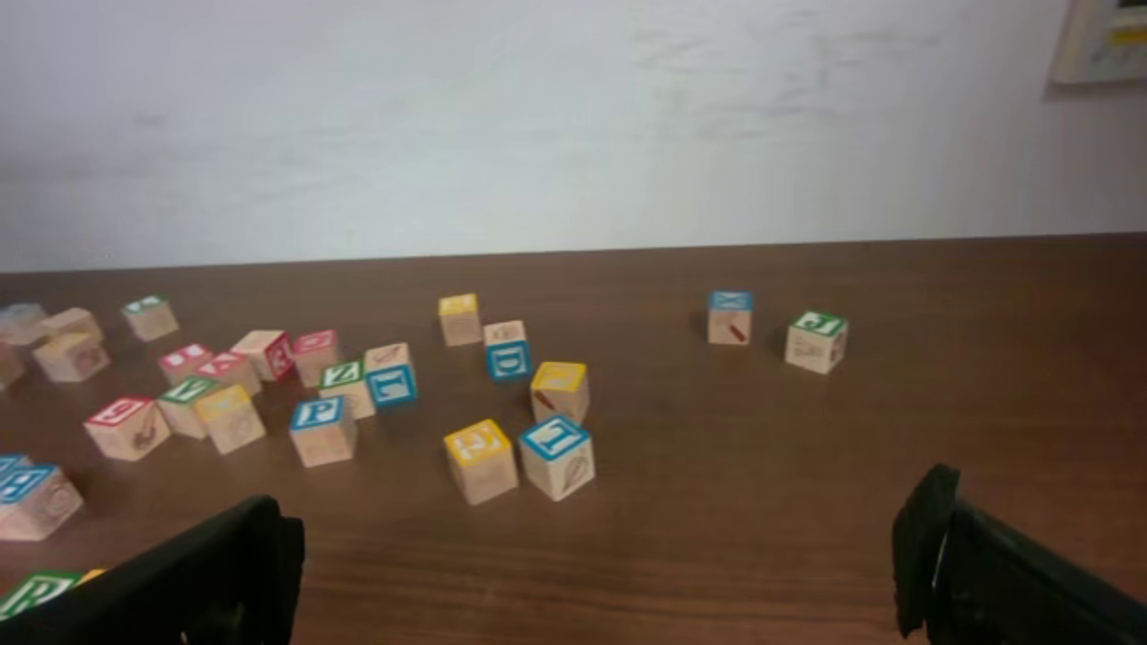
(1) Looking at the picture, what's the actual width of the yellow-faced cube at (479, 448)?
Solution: About 0.036 m.
